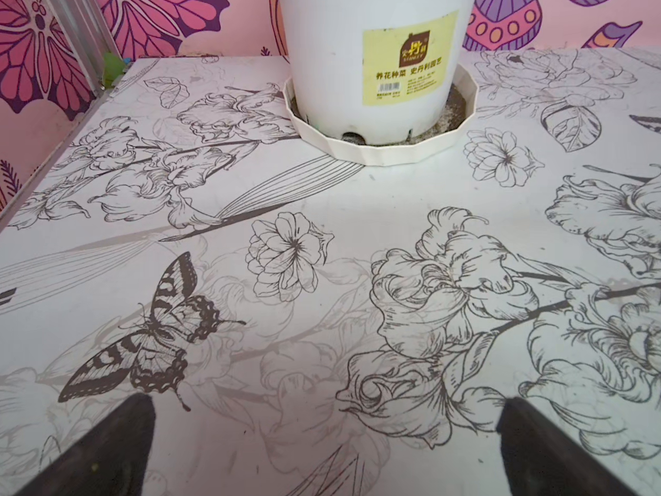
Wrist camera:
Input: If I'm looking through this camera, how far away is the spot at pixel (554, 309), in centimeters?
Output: 19.6
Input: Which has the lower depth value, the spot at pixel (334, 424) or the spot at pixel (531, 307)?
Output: spot at pixel (334, 424)
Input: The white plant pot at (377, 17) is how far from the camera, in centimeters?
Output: 19.9
